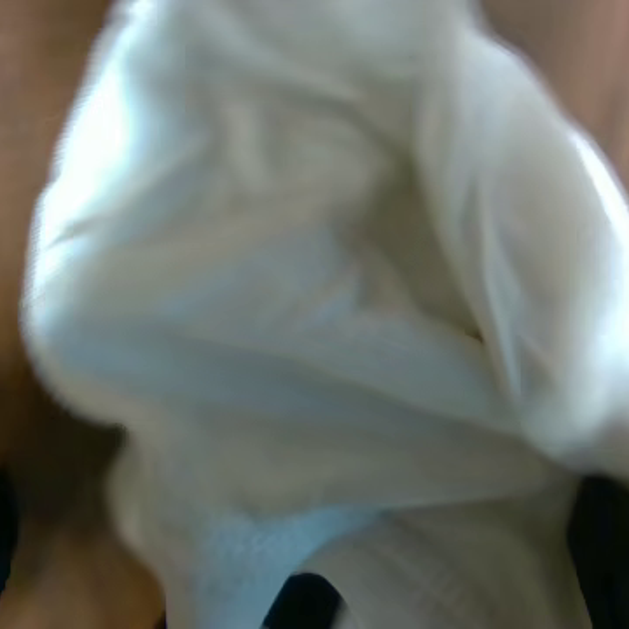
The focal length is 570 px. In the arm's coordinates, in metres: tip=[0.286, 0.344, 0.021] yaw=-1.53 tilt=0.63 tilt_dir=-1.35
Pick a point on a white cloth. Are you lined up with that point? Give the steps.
White cloth: at (338, 296)
Where the gripper would land if it went straight down: (290, 519)
Offset right in the picture ≈ 0.013 m
Offset up in the picture ≈ 0.035 m
Picture right, in the arm's axes = (cos(yaw), sin(yaw)) = (cos(-1.53), sin(-1.53)) = (0.041, -0.999)
Picture up, in the arm's axes = (-sin(yaw), cos(yaw)) = (0.999, 0.041)
Move = offset right × picture right + offset up × picture up = 0.013 × (0.041, -0.999) + 0.035 × (0.999, 0.041) = (0.035, -0.012) m
Target = tip + move = (0.286, 0.344) + (0.035, -0.012) = (0.321, 0.332) m
Length of the move = √(0.035² + (-0.012)²) = 0.037 m
Lined up (within 0.02 m)? 0.037 ≥ 0.02, so no
